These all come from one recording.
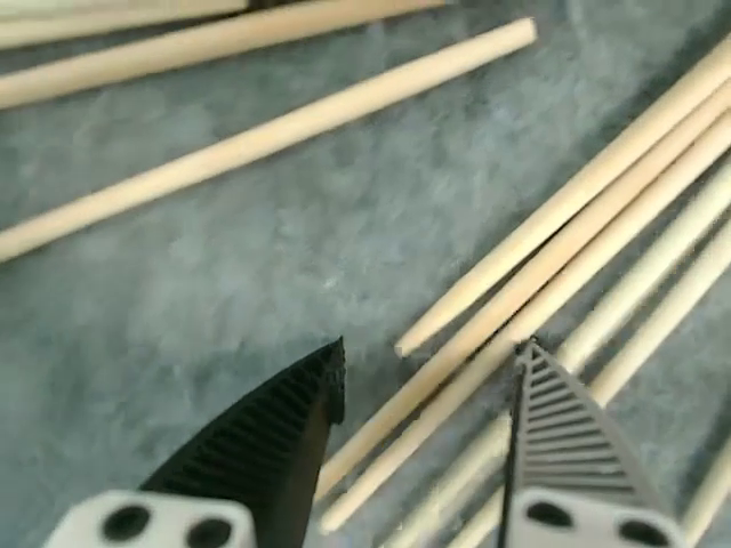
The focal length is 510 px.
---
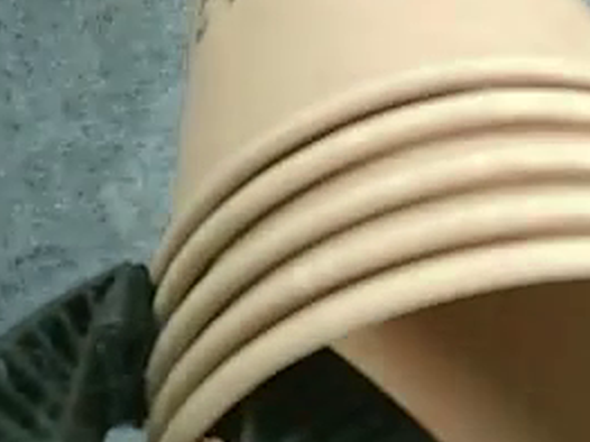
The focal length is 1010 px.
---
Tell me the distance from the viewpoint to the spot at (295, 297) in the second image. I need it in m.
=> 0.099 m
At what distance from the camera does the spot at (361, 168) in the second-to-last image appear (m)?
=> 0.106 m
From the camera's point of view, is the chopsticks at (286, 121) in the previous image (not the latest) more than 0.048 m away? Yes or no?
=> Yes
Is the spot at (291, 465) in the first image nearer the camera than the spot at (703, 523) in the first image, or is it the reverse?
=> The spot at (291, 465) in the first image
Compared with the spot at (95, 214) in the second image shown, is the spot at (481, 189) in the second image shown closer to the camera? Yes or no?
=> Yes
